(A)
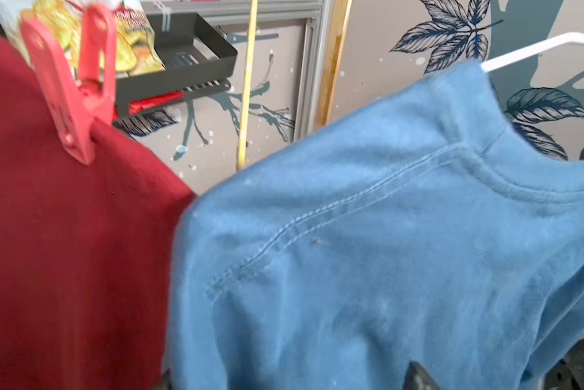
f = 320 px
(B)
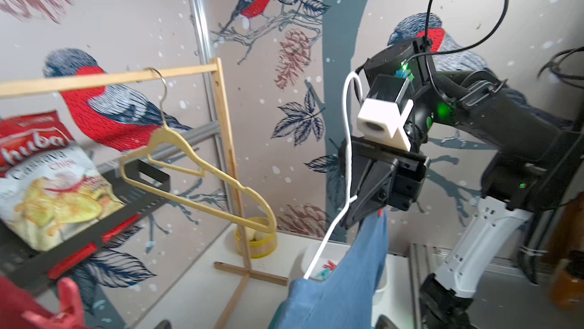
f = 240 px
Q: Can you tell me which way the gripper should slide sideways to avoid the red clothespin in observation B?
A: Right
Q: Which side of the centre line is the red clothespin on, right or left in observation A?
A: Left
